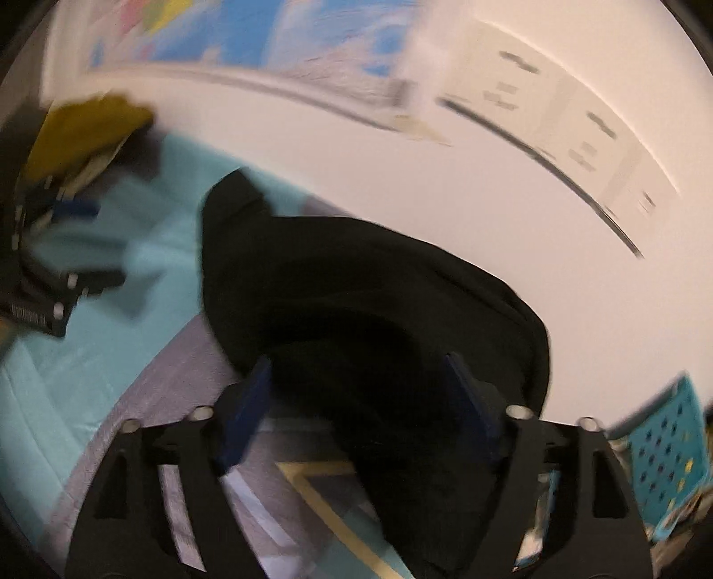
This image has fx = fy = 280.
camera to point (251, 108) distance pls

Approximately 0.230 m

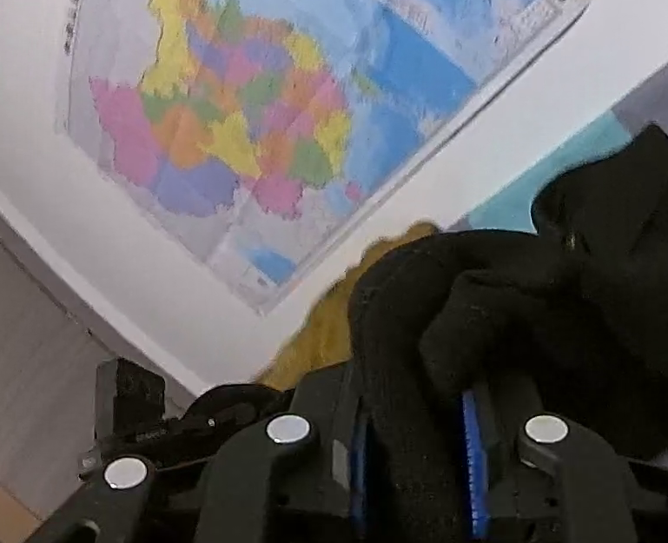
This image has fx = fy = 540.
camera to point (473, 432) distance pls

Approximately 0.084 m

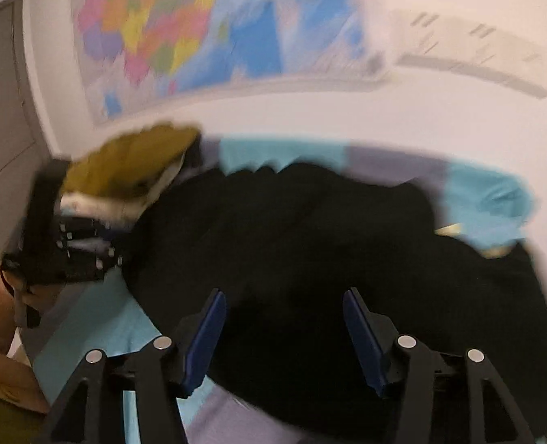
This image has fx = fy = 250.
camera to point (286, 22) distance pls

Approximately 0.293 m

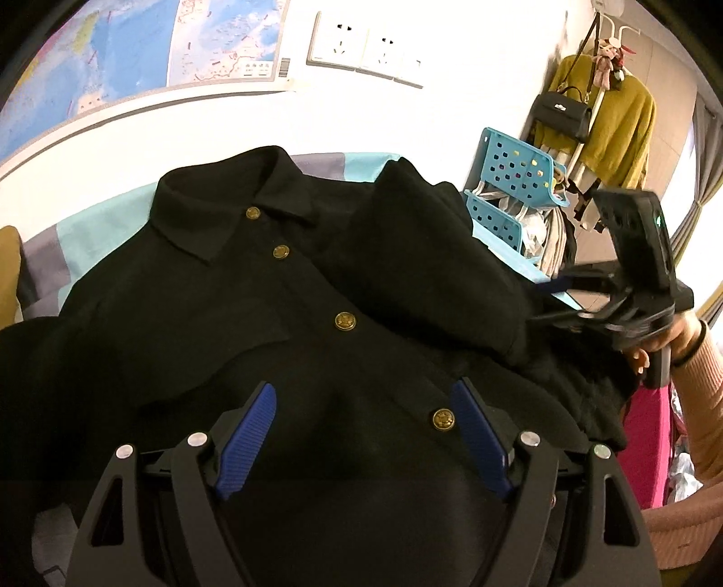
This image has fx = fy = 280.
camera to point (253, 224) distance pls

Approximately 0.239 m

